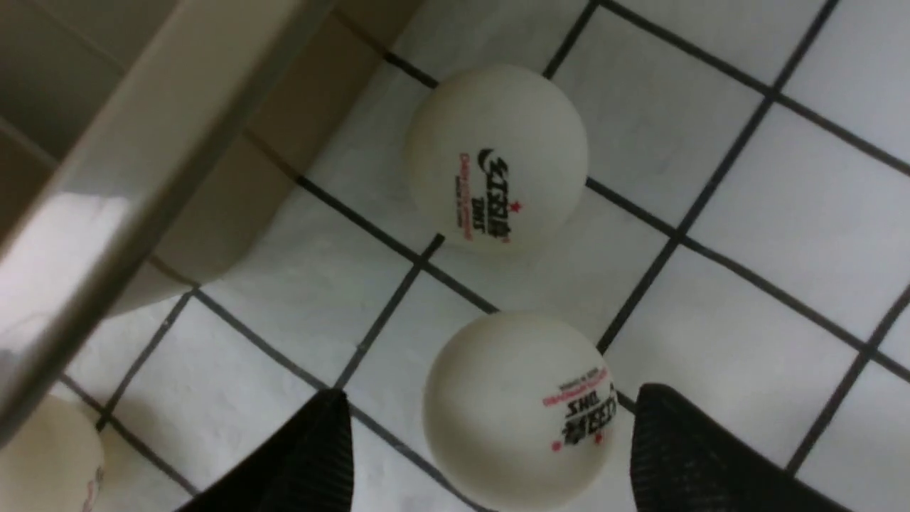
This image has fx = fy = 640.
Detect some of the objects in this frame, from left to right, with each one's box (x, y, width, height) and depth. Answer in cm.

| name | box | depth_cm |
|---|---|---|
| white plastic container | [0, 395, 104, 117] | 14.4 |
| white ping pong ball | [405, 65, 183, 187] | 11.9 |
| white ping pong ball | [423, 313, 194, 199] | 11.4 |

